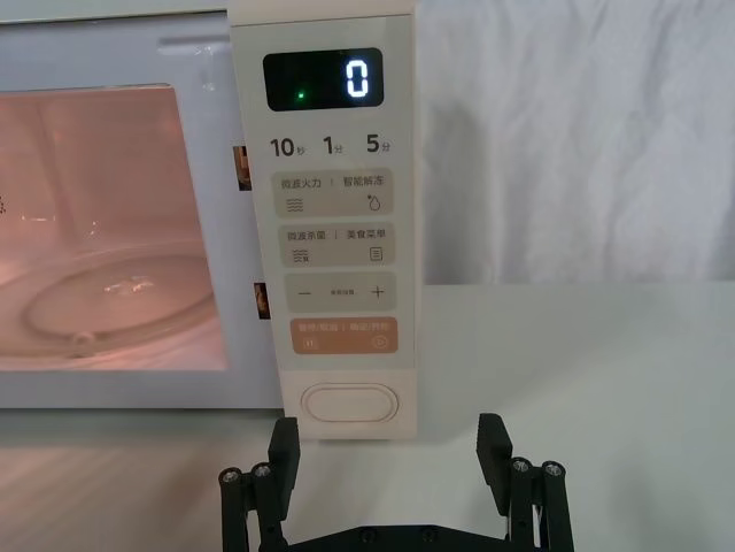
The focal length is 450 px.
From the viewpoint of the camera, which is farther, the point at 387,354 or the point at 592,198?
the point at 592,198

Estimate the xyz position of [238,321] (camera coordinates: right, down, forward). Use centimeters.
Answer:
(-7.4, 2.4, 26.0)

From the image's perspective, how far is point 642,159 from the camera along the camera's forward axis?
53.3cm

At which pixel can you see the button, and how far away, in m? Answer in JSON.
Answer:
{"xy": [347, 405], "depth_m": 0.271}

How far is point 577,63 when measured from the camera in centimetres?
50.2

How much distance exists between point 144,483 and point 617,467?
0.29m

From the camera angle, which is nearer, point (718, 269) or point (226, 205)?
point (226, 205)

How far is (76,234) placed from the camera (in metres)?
0.53

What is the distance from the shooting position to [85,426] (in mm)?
320

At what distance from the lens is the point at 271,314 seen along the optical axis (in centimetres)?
24.7

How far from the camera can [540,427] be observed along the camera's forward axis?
0.997 feet

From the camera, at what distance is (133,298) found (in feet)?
1.30

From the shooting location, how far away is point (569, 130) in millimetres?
528

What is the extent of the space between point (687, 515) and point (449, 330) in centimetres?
22.1

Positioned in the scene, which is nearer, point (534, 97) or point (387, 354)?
point (387, 354)

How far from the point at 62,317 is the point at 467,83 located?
0.47 meters

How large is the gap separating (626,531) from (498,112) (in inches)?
17.31

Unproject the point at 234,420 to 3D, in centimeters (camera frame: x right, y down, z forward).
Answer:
(-9.3, 10.0, 32.0)
